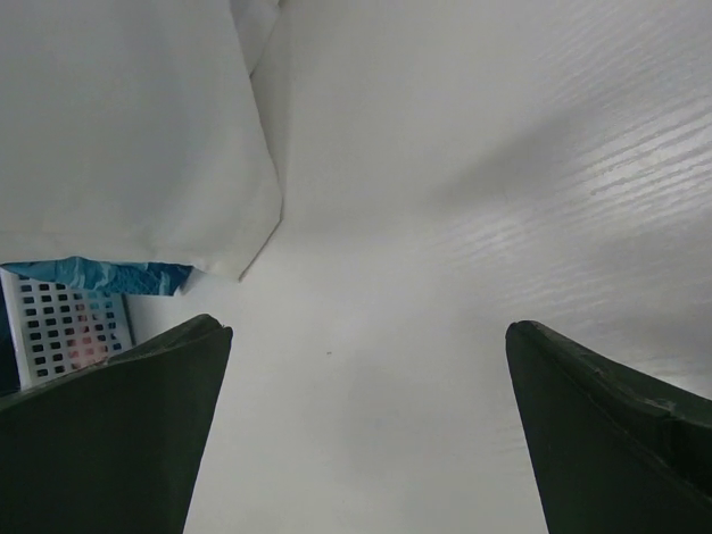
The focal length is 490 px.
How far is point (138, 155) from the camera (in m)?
0.250
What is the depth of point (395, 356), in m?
0.254
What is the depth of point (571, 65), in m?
0.181
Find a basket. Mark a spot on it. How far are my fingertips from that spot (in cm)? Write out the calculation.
Where the fingertips would meet: pixel (365, 330), depth ≈ 14.9 cm
Basket: pixel (67, 323), depth ≈ 42.7 cm
Ahead = object depth - fingertip depth = 42.7 - 14.9 = 27.8 cm
Right of the fingertips ≈ -26.6 cm
Down from the fingertips ≈ 2.8 cm
Distance = √(ahead² + right² + down²) = √(27.8² + (-26.6)² + 2.8²) = 38.6 cm
